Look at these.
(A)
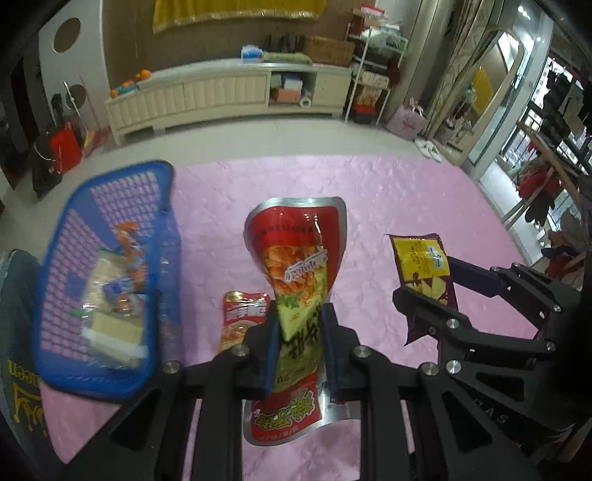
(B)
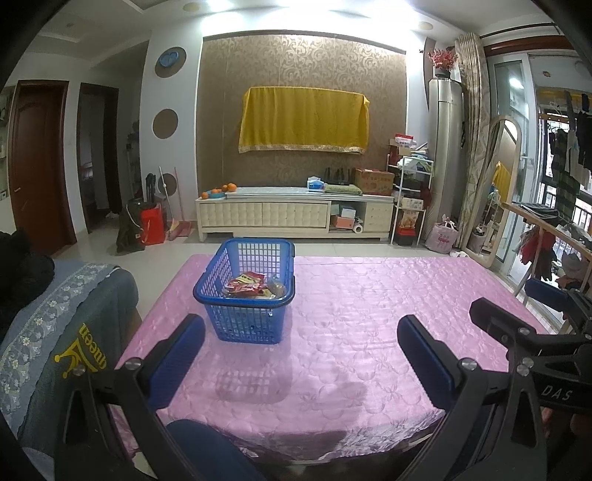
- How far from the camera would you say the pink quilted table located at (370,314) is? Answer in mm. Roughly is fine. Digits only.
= 499
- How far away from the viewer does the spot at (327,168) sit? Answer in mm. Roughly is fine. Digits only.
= 1978
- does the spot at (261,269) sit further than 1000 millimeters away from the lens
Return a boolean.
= False
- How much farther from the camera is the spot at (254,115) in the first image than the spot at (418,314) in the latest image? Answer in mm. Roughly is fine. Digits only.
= 879
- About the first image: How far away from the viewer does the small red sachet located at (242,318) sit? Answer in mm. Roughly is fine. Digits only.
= 254
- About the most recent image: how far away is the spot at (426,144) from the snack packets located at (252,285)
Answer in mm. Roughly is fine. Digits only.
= 2199
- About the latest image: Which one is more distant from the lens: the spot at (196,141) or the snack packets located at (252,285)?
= spot at (196,141)
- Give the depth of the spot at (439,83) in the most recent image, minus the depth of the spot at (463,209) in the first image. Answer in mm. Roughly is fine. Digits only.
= 926
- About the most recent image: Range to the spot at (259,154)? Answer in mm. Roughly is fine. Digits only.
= 1912
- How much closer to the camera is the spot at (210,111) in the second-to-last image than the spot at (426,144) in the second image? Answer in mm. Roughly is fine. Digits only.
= 608
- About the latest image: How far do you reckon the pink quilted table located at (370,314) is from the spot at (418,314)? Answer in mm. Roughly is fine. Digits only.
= 128
